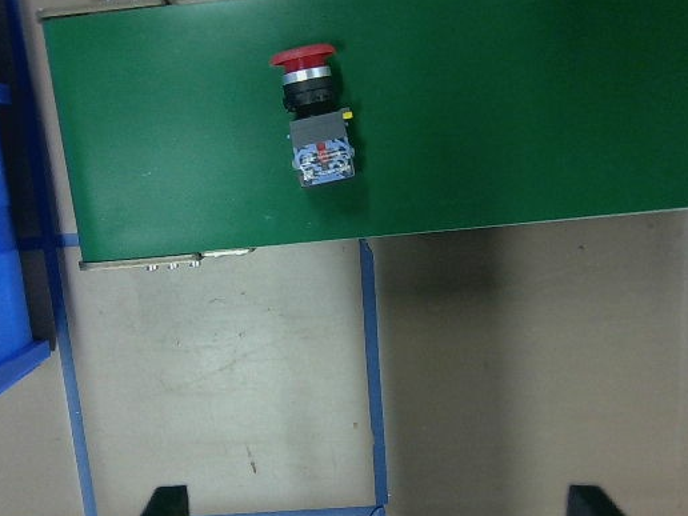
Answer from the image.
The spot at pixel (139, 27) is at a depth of 37.5 centimetres.
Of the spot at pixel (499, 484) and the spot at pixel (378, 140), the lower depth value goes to the spot at pixel (378, 140).
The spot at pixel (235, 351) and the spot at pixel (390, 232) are 16.6 centimetres apart.
